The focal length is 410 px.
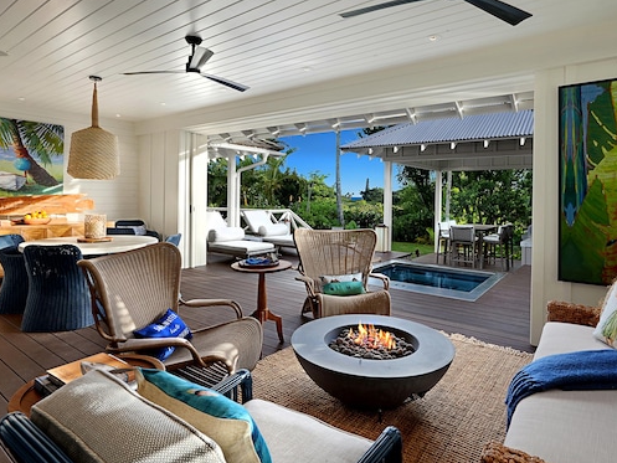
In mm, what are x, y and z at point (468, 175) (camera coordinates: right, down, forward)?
(5537, -1931, 13924)

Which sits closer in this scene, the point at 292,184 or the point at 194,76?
the point at 194,76

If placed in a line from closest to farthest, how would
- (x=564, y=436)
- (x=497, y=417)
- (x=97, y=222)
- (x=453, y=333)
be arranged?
1. (x=564, y=436)
2. (x=497, y=417)
3. (x=453, y=333)
4. (x=97, y=222)

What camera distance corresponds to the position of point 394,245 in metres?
15.4

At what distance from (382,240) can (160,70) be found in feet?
21.5

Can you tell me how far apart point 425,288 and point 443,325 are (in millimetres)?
1765

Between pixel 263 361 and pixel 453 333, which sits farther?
pixel 453 333

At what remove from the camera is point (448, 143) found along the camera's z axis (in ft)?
28.3

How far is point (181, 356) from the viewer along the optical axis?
2.47 meters

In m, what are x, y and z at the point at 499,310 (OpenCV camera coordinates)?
(2.33, 0.97, 4.93)

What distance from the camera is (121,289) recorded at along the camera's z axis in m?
2.66

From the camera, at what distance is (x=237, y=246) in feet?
26.7

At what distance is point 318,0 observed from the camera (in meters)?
2.98

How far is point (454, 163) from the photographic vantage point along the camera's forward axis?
35.2 feet

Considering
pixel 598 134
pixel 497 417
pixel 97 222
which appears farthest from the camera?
pixel 97 222

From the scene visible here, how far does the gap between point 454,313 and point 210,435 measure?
4.35 m

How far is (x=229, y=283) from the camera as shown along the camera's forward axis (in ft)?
21.1

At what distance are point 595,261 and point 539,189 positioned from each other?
0.77 meters

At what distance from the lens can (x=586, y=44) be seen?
333 cm

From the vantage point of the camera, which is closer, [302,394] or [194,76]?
[302,394]

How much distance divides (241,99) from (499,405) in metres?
5.30

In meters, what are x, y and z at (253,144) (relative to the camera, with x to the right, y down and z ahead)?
(-1.33, -2.14, 10.10)

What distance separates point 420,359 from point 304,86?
413 centimetres
